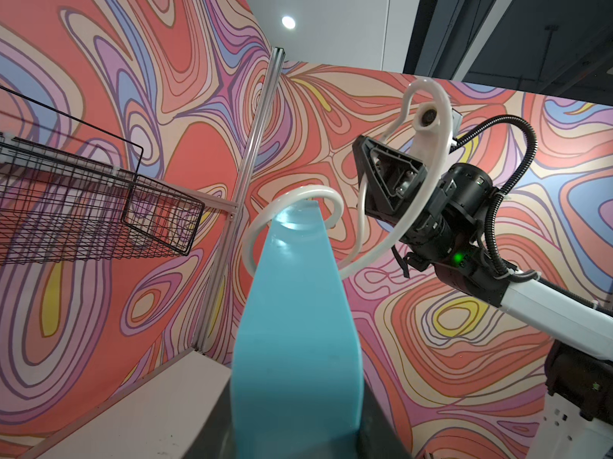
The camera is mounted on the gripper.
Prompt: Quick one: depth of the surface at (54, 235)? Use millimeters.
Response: 380

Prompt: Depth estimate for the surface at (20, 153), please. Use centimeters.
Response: 28.2

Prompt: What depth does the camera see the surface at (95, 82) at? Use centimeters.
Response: 38.3

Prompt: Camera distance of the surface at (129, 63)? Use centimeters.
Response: 42.4

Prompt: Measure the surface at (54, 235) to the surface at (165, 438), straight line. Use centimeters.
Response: 41.0

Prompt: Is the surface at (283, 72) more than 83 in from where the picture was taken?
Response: No

